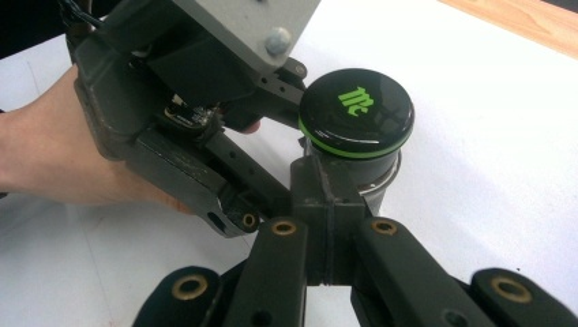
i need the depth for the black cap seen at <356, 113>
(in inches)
4.0
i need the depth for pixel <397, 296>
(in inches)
2.5
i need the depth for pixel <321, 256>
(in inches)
3.7
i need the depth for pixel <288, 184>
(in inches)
8.4
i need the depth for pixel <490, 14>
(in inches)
12.7
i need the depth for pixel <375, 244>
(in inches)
3.1
